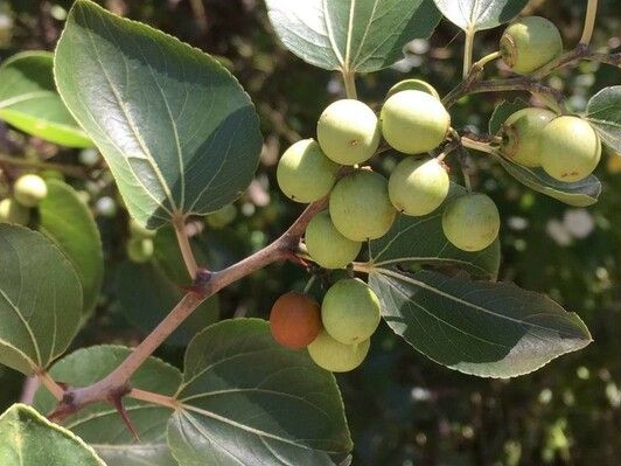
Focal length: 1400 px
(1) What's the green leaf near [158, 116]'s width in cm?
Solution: It's about 3.5 cm across.
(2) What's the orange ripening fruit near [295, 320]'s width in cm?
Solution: It's about 1.2 cm across.
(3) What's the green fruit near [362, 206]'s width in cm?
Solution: It's about 1.4 cm across.
